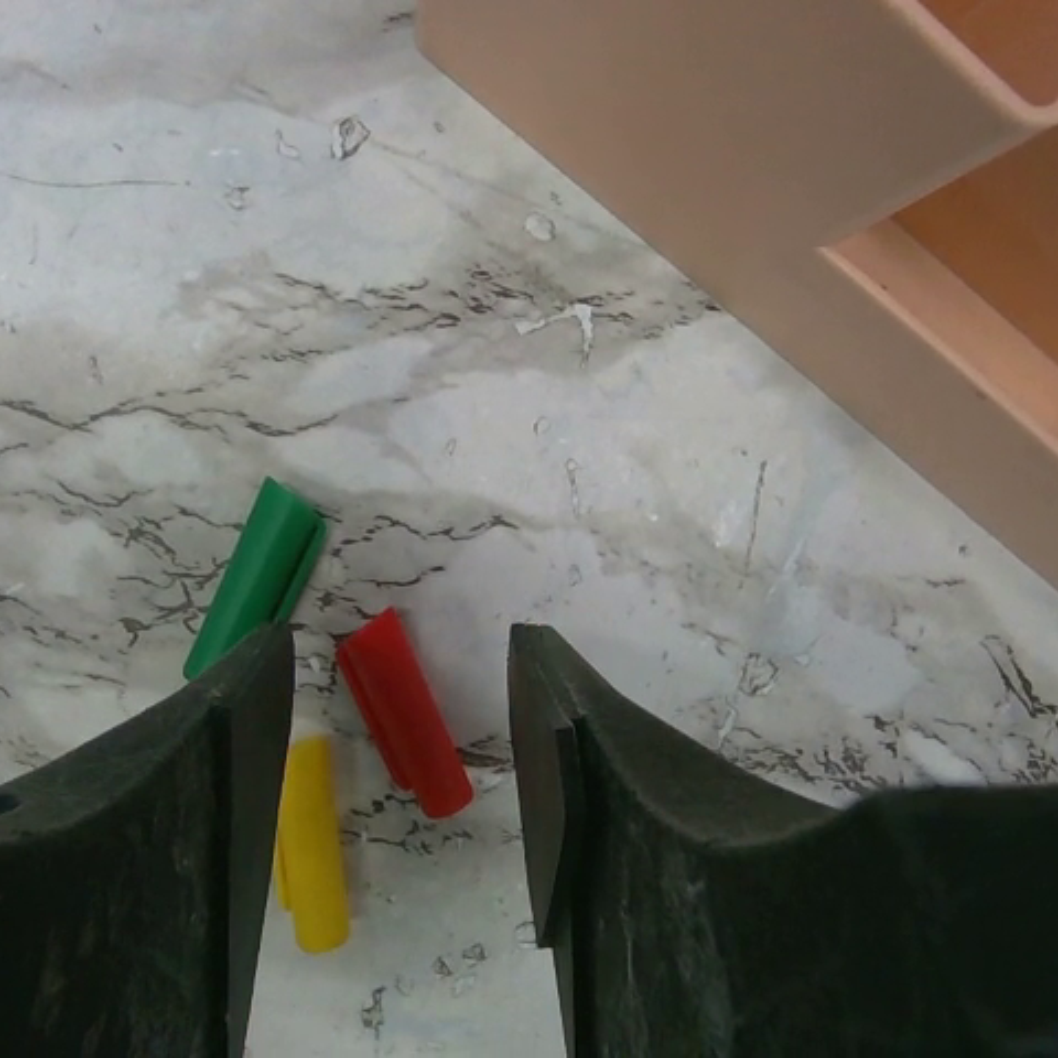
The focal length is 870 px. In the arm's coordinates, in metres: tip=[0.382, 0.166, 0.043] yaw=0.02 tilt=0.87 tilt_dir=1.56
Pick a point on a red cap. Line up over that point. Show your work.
Red cap: pixel (380, 666)
Going straight down, the gripper lands at: (399, 628)
Error right in the picture ~ -0.004 m
Error up in the picture ~ -0.008 m
Picture right, in the arm's axes = (cos(yaw), sin(yaw)) = (cos(0.02), sin(0.02)) = (1.000, 0.020)
Picture up, in the arm's axes = (-sin(yaw), cos(yaw)) = (-0.020, 1.000)
Move = error right * picture right + error up * picture up = -0.004 * (1.000, 0.020) + (-0.008) * (-0.020, 1.000) = (-0.004, -0.008) m
Goal = tip + move = (0.382, 0.166) + (-0.004, -0.008) = (0.378, 0.158) m
Distance to move = sqrt((-0.004)**2 + (-0.008)**2) = 0.009 m
Already lined up (within 0.02 m)? 0.009 < 0.02, so yes
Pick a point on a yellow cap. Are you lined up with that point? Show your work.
Yellow cap: pixel (311, 887)
Going straight down, the gripper lands at: (399, 628)
Error right in the picture ~ -0.017 m
Error up in the picture ~ -0.051 m
Picture right, in the arm's axes = (cos(yaw), sin(yaw)) = (cos(0.02), sin(0.02)) = (1.000, 0.020)
Picture up, in the arm's axes = (-sin(yaw), cos(yaw)) = (-0.020, 1.000)
Move = error right * picture right + error up * picture up = -0.017 * (1.000, 0.020) + (-0.051) * (-0.020, 1.000) = (-0.016, -0.051) m
Goal = tip + move = (0.382, 0.166) + (-0.016, -0.051) = (0.366, 0.115) m
Distance to move = sqrt((-0.016)**2 + (-0.051)**2) = 0.053 m
Lined up (within 0.02 m)? 0.053 >= 0.02, so no
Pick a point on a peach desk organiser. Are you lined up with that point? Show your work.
Peach desk organiser: pixel (900, 181)
Going straight down, the gripper lands at: (399, 628)
Error right in the picture ~ 0.062 m
Error up in the picture ~ 0.062 m
Picture right, in the arm's axes = (cos(yaw), sin(yaw)) = (cos(0.02), sin(0.02)) = (1.000, 0.020)
Picture up, in the arm's axes = (-sin(yaw), cos(yaw)) = (-0.020, 1.000)
Move = error right * picture right + error up * picture up = 0.062 * (1.000, 0.020) + 0.062 * (-0.020, 1.000) = (0.061, 0.063) m
Goal = tip + move = (0.382, 0.166) + (0.061, 0.063) = (0.443, 0.229) m
Distance to move = sqrt(0.061**2 + 0.063**2) = 0.088 m
Lined up (within 0.02 m)? 0.088 >= 0.02, so no
